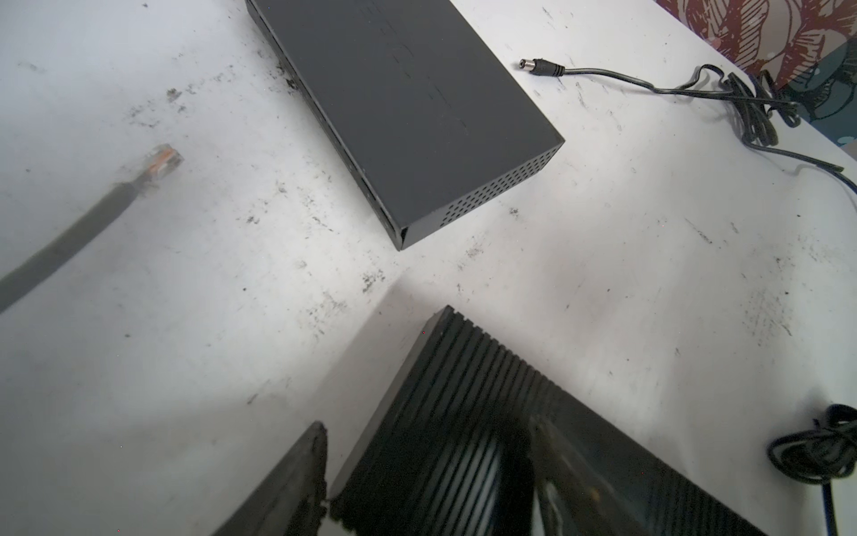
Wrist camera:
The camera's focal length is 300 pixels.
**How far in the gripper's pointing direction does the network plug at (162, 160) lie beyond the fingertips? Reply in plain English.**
6.4cm forward.

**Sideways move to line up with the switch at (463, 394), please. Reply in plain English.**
Roughly 1.3cm to the right for the switch at (463, 394).

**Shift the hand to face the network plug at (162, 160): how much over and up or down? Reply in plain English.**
Translate 10.3cm to the left and 6.8cm up.

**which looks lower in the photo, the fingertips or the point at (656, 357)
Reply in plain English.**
The fingertips are lower in the photo.

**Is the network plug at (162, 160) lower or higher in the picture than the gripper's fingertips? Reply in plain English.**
The network plug at (162, 160) is higher in the picture.

